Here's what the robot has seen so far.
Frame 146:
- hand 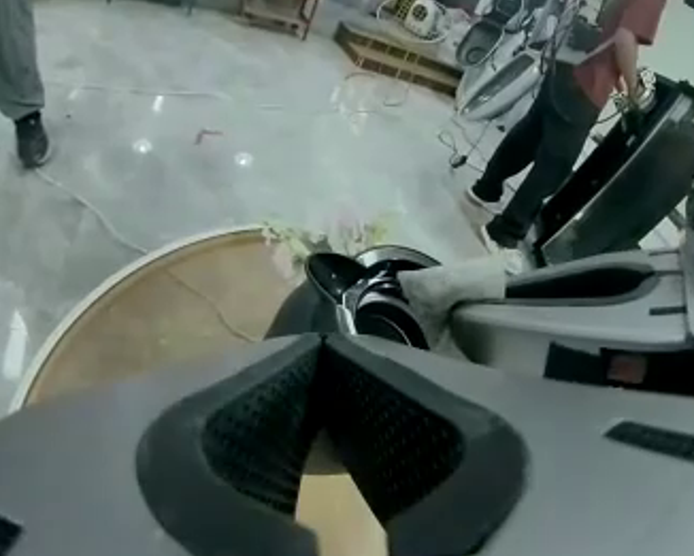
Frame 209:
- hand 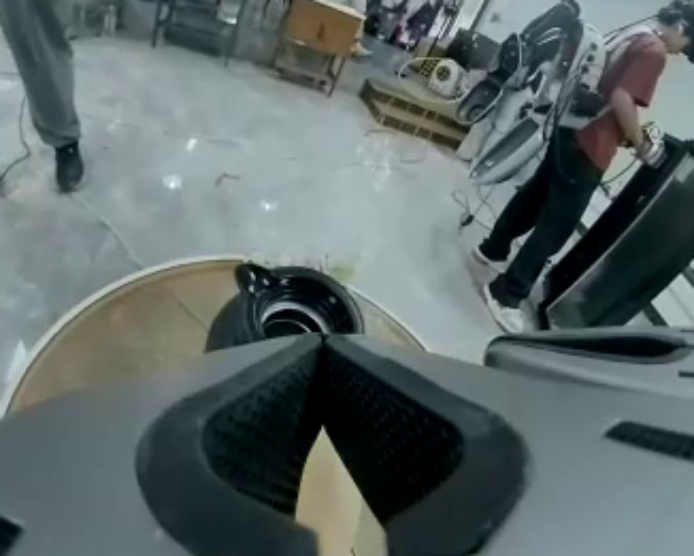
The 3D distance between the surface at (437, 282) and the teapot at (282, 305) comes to 46.7 inches.
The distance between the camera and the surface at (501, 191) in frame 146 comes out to 57.6 inches.
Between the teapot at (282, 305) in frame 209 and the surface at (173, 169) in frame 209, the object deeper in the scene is the surface at (173, 169) in frame 209.
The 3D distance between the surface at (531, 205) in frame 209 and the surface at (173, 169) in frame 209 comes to 60.8 inches.
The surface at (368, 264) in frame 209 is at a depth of 49.9 inches.
